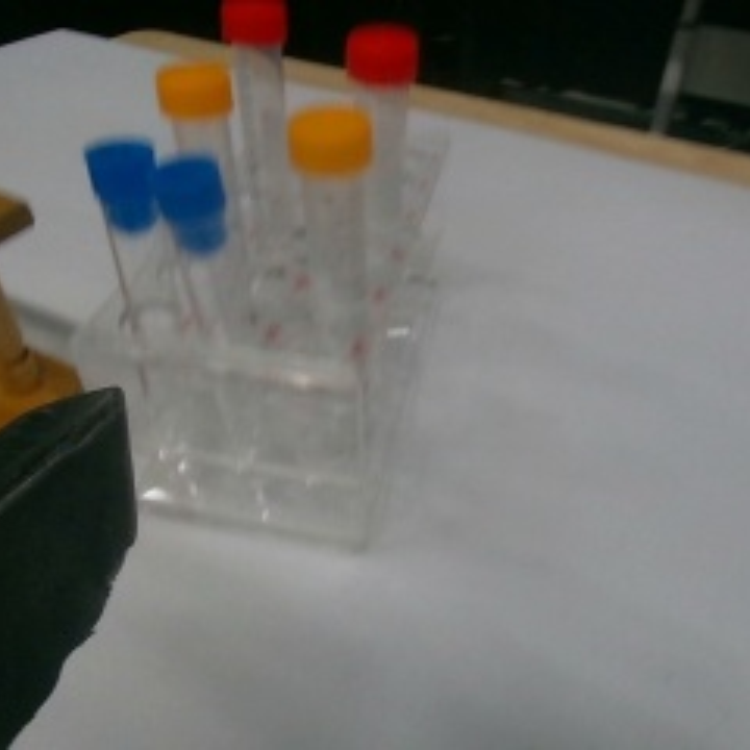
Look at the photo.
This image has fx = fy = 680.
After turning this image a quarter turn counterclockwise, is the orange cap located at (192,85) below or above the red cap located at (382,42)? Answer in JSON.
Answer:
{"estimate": "below"}
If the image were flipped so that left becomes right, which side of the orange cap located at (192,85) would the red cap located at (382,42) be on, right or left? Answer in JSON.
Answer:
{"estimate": "left"}
